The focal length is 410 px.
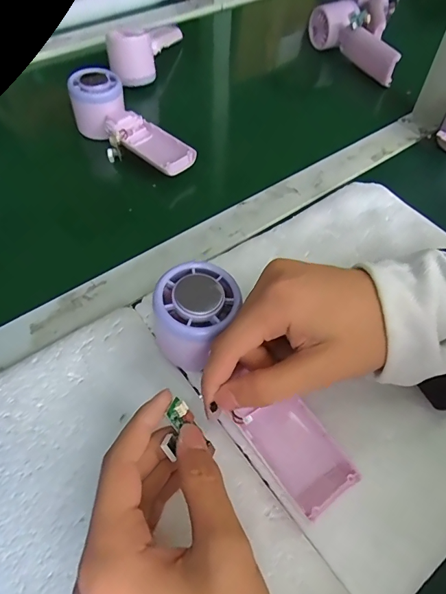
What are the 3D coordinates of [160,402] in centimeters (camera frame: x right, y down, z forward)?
(-3.3, 5.6, 22.0)

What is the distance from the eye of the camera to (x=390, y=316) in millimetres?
223

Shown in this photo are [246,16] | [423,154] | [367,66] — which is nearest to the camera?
[423,154]

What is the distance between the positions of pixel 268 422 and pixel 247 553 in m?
0.09

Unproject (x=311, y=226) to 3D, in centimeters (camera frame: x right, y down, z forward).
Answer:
(8.1, -6.6, 38.2)

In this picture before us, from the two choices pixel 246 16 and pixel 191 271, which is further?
pixel 246 16

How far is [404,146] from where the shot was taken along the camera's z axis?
47.1cm

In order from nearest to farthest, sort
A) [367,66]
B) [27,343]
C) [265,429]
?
[265,429] < [27,343] < [367,66]

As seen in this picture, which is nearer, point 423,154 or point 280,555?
point 280,555

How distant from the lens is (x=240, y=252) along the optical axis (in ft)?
1.17

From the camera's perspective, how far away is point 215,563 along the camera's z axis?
6.43 inches

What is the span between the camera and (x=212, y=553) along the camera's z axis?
0.544 ft

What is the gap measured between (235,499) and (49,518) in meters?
0.10

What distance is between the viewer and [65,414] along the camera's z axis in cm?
26.6

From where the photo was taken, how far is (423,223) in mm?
387

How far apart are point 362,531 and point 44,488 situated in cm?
18.4

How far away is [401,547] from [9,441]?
0.24 m

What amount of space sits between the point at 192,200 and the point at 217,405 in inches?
11.02

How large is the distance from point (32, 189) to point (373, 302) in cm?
41.7

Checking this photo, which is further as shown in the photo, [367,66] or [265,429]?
[367,66]

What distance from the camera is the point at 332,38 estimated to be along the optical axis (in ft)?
1.90

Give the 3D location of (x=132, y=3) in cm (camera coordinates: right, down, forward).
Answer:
(-15.4, -49.8, 70.4)

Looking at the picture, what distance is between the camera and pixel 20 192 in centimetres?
48.2
